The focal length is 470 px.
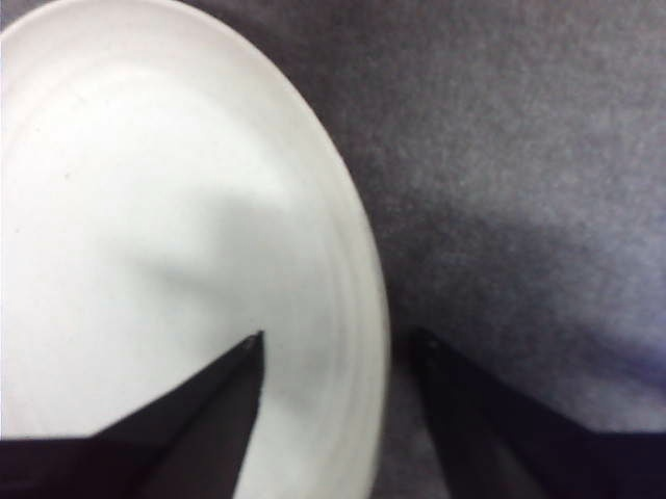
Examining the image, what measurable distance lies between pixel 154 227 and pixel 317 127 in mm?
71

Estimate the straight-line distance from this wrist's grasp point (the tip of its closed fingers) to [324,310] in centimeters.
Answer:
1.1

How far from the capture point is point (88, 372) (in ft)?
0.589

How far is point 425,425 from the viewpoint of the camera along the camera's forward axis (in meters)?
0.131

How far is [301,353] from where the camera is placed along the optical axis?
14.0 cm

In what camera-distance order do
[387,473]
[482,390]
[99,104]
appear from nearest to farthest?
[482,390], [387,473], [99,104]

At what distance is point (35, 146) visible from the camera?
0.583ft

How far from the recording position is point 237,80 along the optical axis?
0.434ft

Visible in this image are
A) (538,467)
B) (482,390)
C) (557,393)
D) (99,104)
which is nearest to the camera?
(538,467)

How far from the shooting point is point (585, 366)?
0.372ft

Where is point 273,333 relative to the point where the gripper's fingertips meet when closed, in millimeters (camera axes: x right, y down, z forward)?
(-20, -2, 11)

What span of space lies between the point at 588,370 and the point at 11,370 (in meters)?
0.214

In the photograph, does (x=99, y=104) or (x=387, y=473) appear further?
(x=99, y=104)

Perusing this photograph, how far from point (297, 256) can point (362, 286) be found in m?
0.023

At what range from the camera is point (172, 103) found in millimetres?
149

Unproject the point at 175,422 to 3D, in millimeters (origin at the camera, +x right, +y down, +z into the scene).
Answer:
(-29, 30, 84)

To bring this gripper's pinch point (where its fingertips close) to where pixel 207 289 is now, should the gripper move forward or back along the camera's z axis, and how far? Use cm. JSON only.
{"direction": "forward", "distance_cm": 2.2}

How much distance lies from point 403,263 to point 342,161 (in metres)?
0.034

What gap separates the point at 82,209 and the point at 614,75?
17.0cm

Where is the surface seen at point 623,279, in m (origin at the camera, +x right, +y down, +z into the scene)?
(0.065, 0.007, 0.110)

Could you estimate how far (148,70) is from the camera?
150mm

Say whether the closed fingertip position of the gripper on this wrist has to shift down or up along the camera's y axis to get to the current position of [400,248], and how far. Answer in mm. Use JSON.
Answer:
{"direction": "up", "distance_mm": 27}

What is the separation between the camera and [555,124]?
0.369 feet

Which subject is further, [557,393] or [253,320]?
[253,320]

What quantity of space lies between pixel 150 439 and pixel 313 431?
7.1 centimetres

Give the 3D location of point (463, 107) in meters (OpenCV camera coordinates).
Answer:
(0.031, -0.036, 0.121)
